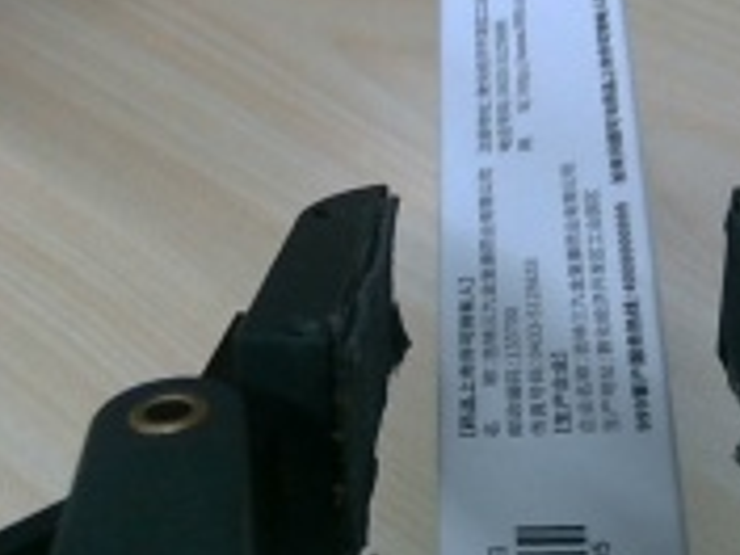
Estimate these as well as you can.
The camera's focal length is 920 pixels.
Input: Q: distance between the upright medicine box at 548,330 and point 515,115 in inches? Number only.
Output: 1.3
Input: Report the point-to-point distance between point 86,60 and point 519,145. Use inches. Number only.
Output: 7.0
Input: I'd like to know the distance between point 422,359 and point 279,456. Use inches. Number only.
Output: 5.4
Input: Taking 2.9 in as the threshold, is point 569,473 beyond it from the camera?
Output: yes
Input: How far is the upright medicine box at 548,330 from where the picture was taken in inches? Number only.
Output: 4.5
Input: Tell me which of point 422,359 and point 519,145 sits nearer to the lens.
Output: point 519,145
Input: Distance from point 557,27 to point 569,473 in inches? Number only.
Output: 2.6
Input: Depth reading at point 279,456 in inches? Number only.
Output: 3.1
